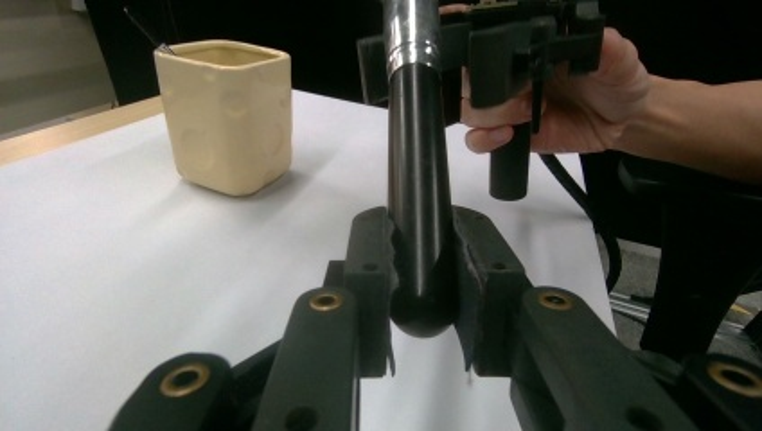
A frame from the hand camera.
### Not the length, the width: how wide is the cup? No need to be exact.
Looks like 10 centimeters.

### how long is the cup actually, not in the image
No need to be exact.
Around 14 centimeters long.

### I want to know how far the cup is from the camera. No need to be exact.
Its depth is about 27 centimeters.

